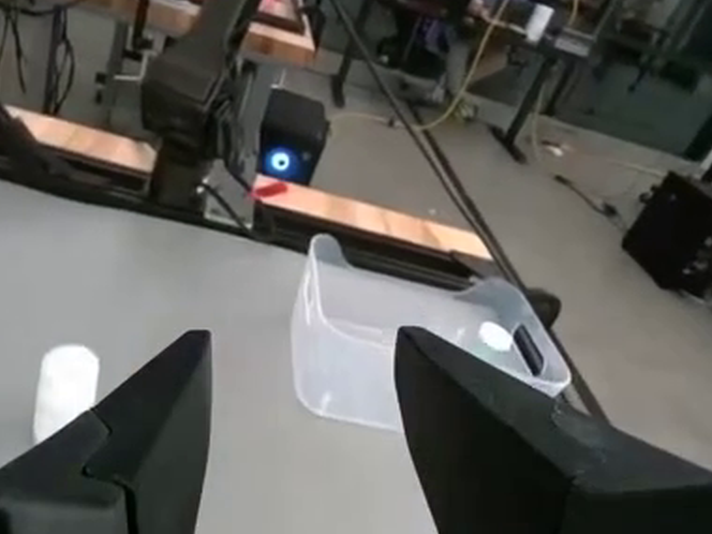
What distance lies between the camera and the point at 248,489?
1.228 ft

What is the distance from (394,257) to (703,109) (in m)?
5.06

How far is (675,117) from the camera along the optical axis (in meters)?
4.97

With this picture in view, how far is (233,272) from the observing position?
563mm

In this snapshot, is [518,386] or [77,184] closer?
[518,386]

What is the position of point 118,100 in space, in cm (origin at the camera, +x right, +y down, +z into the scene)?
(-100.7, -71.0, 244.3)

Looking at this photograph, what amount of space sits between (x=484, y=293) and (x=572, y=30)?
3904 mm

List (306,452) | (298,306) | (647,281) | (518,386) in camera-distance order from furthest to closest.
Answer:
(647,281) > (298,306) > (306,452) > (518,386)

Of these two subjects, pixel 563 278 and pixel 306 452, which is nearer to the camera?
pixel 306 452

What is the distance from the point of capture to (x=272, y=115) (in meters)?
2.06

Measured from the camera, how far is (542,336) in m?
0.51

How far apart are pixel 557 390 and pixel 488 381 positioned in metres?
0.40

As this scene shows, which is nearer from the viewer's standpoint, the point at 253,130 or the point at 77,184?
the point at 77,184

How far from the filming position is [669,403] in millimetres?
2382

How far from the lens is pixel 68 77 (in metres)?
1.56

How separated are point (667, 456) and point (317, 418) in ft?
1.30

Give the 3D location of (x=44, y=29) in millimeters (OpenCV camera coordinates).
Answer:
(-831, -638, 1496)

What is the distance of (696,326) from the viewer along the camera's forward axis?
3051 mm

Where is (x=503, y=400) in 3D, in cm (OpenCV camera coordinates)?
(1.8, 1.6, 7.9)

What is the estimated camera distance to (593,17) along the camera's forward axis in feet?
13.82

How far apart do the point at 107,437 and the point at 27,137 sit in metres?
0.57

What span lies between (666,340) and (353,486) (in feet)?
9.02

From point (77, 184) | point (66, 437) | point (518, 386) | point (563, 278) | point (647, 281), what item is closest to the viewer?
point (66, 437)
